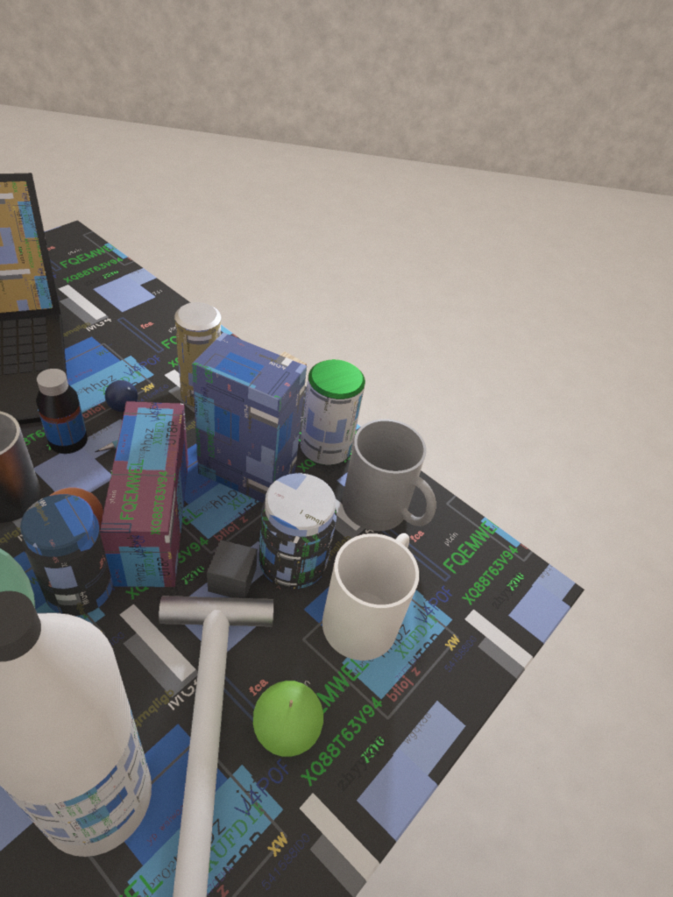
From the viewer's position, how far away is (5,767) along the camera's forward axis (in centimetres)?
35.2

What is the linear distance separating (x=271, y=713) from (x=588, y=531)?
54.59 inches

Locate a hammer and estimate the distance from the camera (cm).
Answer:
[206, 723], 57.3 cm

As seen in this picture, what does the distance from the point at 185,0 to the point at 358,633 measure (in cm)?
292.5

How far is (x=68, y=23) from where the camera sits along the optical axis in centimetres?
274.3

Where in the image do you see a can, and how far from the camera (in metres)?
(331, 411), 0.746 metres

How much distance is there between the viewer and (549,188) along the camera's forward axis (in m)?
3.089

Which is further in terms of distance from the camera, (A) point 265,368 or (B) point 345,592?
(A) point 265,368

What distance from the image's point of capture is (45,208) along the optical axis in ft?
8.089

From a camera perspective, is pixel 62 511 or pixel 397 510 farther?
pixel 397 510

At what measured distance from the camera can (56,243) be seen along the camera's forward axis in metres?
1.066

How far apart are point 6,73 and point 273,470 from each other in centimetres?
307.2

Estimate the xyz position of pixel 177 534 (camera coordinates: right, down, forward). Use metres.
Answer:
(-0.167, 0.091, 0.693)

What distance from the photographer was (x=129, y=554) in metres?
0.634

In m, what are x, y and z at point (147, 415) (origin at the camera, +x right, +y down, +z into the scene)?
(-0.201, -0.035, 0.703)

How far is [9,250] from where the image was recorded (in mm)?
872

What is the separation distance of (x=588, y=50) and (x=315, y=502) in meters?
2.920

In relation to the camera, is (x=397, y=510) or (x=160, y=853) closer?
(x=160, y=853)

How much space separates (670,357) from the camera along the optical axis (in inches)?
90.82
